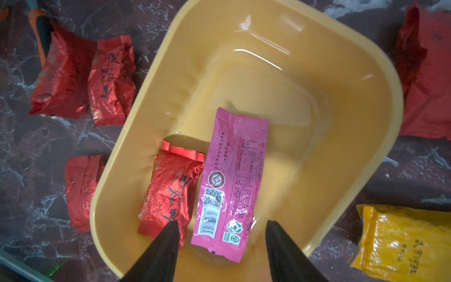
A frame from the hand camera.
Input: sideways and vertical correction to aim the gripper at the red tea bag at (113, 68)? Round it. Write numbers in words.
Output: Eleven centimetres to the left; seven centimetres up.
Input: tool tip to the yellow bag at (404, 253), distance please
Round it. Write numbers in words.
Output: Fifteen centimetres.
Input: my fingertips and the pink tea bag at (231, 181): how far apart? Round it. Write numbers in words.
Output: Five centimetres.
